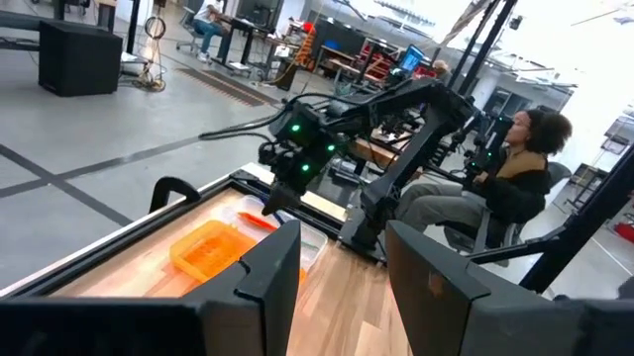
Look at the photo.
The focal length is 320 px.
<question>Guess how far point (615, 196) is from the lens. Roughly is fine. Say it as you would aloud.</question>
<answer>Sixty centimetres.</answer>
<question>distance from camera to point (93, 62)? Roughly is fine. Say it as you would aloud.</question>
<answer>Three hundred eleven centimetres.</answer>
<question>what depth is point (129, 56) at
Roughly is fine. Say it as you would aloud.</question>
<answer>Four hundred eight centimetres.</answer>
<question>Check if point (186, 264) is closer to camera than point (216, 100). Return a boolean.</question>
<answer>True</answer>
